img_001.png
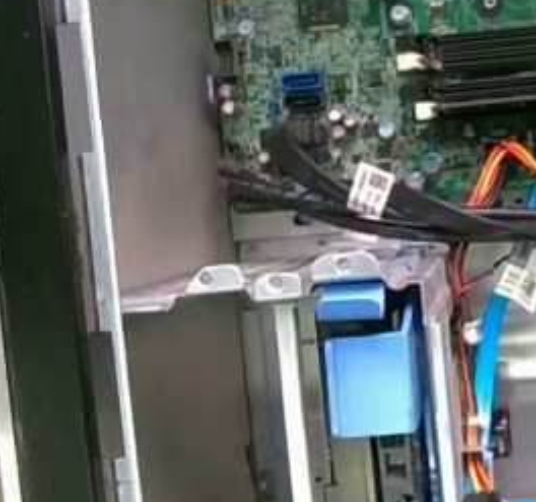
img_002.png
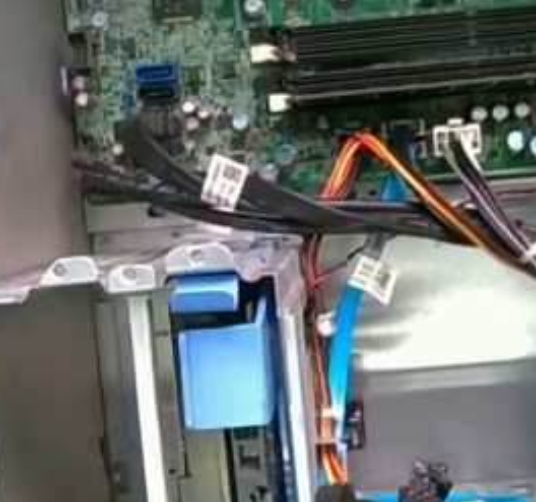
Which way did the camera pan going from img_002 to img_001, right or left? left
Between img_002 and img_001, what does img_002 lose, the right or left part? left
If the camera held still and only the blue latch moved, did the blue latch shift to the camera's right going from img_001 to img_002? no
